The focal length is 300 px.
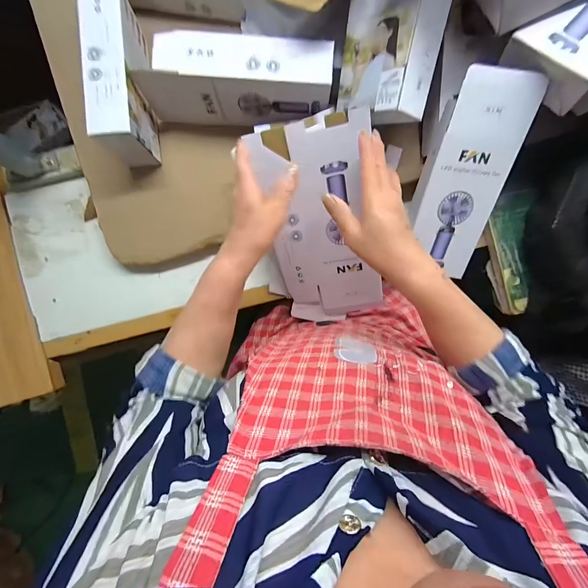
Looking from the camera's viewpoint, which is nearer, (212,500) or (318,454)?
(212,500)

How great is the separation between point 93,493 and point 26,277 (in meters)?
0.437

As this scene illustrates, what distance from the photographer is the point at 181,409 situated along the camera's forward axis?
0.933 feet

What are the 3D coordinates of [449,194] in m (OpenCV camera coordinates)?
(0.205, -0.131, 0.396)

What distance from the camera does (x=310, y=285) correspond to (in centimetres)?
46.8

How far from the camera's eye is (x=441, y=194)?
1.299 feet

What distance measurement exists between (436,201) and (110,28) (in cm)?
46.0

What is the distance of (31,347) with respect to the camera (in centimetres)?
48.1

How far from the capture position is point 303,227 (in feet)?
1.338

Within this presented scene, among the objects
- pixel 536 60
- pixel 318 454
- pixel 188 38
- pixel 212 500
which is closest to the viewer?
pixel 212 500

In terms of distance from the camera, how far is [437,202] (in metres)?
0.402

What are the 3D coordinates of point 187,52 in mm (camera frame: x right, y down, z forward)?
(-129, -291, 363)

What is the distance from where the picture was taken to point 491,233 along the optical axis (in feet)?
1.608

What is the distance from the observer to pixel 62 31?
46.7cm

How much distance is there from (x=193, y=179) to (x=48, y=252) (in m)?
0.260

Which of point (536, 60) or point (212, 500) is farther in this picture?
point (536, 60)

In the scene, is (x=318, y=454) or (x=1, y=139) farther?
(x=1, y=139)

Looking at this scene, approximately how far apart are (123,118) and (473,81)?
1.328 feet

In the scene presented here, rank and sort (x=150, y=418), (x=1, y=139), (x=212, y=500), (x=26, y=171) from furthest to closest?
(x=26, y=171)
(x=1, y=139)
(x=150, y=418)
(x=212, y=500)

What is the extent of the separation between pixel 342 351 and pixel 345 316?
0.206 metres

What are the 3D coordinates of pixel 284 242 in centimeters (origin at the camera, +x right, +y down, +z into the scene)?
(-1.3, -7.2, 41.7)

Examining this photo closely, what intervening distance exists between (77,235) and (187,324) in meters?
0.324

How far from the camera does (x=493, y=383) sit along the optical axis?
0.300 meters
